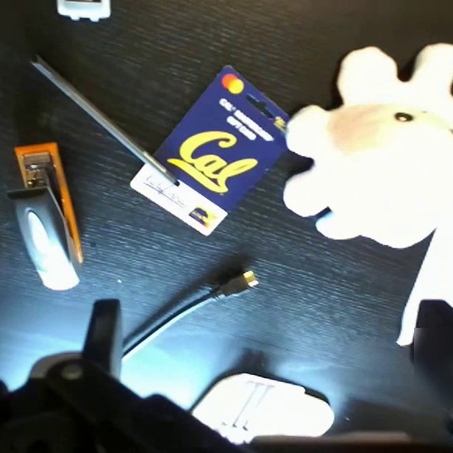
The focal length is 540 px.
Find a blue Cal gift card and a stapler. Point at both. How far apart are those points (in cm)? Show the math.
Blue Cal gift card: at (223, 148), depth ≈ 47.3 cm
Stapler: at (43, 199), depth ≈ 40.1 cm
Gap across the image ≈ 15.1 cm
Depth gap = 47.3 - 40.1 = 7.2 cm
Distance = √(gap across the image² + depth gap²) = √(15.1² + 7.2²) = 16.7 cm
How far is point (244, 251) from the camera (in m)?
0.544
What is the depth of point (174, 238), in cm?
52.8
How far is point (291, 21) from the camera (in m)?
0.419
